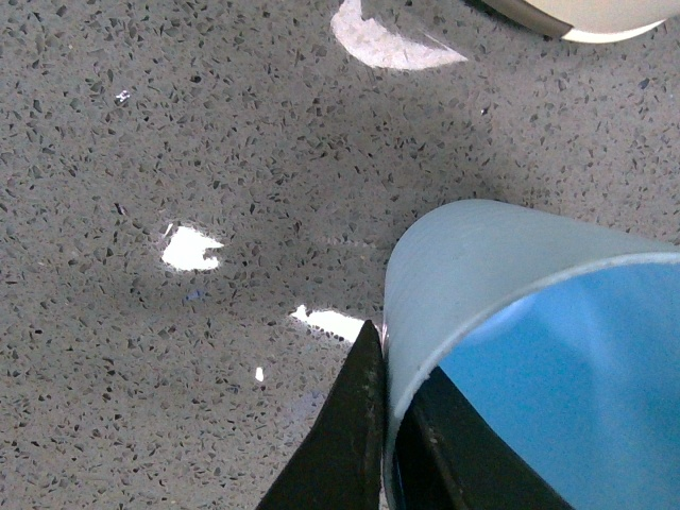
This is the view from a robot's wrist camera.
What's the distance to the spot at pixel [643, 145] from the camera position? 159 mm
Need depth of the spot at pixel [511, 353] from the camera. 147 mm
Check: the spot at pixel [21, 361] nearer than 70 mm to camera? no
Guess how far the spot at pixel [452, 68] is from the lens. 139 mm
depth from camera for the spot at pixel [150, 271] 134 mm
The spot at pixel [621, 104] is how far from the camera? 154 mm
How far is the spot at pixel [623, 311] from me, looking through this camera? 119 mm
